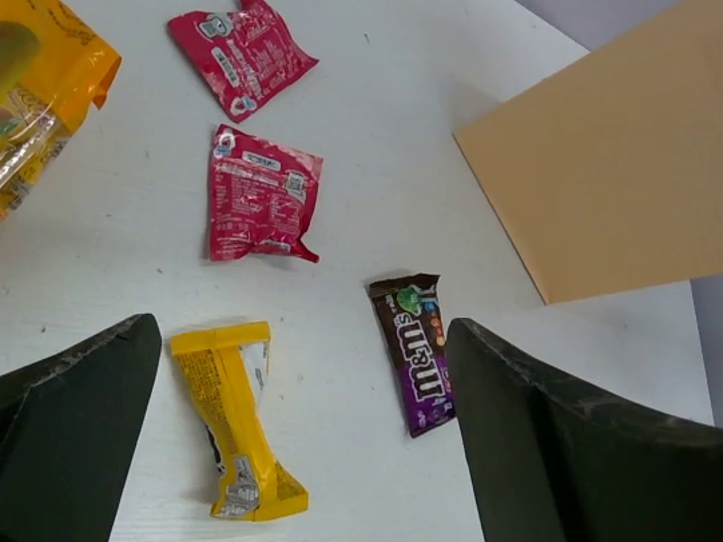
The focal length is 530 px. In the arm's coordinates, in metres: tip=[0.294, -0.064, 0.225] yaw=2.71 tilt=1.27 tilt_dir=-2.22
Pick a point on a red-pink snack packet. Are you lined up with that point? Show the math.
Red-pink snack packet: pixel (243, 51)
Spot straight below the gripper: (119, 387)
Error right in the image: about 0.058 m
Error up in the image: about 0.257 m
Image right, in the arm's axes = (cos(yaw), sin(yaw)) = (cos(2.71), sin(2.71)) = (-0.908, 0.418)
Image up, in the arm's axes = (-sin(yaw), cos(yaw)) = (-0.418, -0.908)
Move = error right * image right + error up * image up = 0.058 * (-0.908, 0.418) + 0.257 * (-0.418, -0.908) = (-0.160, -0.209) m
New position = tip + move = (0.294, -0.064) + (-0.160, -0.209) = (0.134, -0.273) m
Length of the move = sqrt((-0.160)^2 + (-0.209)^2) = 0.263 m
Lined up (within 0.02 m)? 0.263 >= 0.02, so no
